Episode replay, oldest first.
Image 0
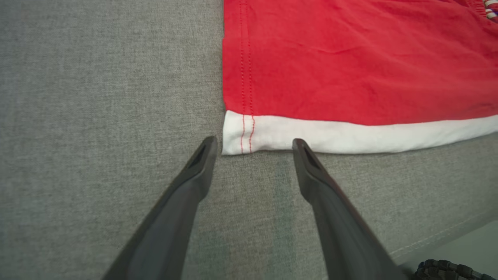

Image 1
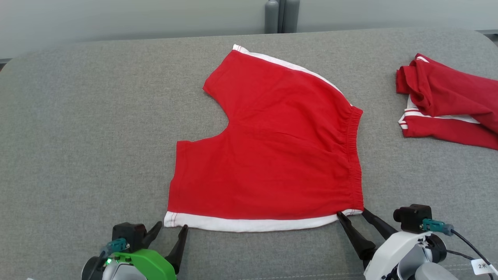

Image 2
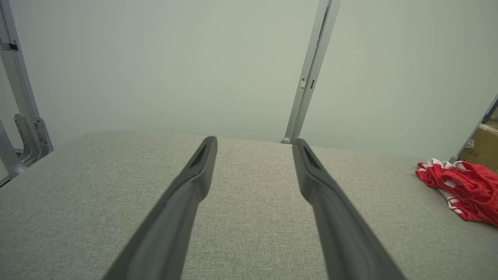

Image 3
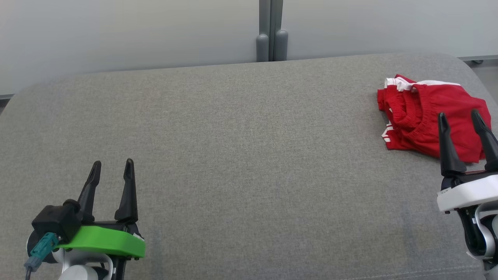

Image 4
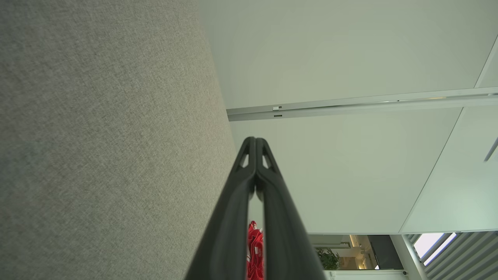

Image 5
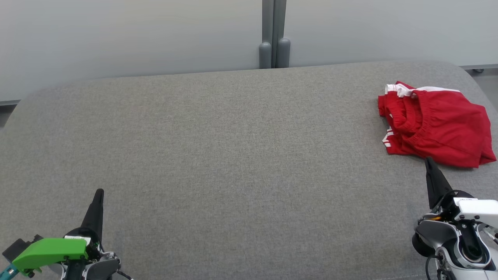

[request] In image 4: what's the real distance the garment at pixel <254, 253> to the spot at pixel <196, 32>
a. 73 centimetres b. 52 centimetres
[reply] b
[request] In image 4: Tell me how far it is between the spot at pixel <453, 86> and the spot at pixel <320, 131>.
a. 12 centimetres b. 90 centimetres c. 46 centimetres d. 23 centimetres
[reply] c
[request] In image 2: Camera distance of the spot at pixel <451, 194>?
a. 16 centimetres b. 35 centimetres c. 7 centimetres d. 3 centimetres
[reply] b
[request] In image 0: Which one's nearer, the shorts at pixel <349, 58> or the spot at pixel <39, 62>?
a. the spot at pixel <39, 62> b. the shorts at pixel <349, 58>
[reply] a
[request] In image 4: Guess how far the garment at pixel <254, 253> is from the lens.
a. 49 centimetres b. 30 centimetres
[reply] a
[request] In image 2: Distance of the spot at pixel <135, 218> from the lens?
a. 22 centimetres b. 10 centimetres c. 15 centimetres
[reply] a
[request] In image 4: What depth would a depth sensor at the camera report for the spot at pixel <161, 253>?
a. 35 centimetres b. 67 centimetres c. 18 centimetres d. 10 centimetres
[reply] c
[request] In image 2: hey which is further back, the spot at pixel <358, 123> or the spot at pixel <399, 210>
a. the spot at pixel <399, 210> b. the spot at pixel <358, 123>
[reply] b
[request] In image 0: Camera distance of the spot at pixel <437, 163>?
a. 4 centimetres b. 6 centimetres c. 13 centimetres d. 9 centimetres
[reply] c
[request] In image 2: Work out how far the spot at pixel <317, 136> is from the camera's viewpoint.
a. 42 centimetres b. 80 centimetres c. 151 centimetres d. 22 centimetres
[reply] b
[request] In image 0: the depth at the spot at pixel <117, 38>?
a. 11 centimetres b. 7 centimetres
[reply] a
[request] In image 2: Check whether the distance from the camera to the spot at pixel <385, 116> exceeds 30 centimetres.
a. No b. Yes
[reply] b
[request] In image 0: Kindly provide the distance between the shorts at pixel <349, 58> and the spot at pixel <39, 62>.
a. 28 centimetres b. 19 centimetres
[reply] b
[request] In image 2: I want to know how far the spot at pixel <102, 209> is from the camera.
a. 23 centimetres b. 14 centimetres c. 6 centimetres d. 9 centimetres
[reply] a
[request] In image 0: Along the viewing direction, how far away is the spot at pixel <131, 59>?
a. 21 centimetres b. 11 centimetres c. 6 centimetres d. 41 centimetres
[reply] b
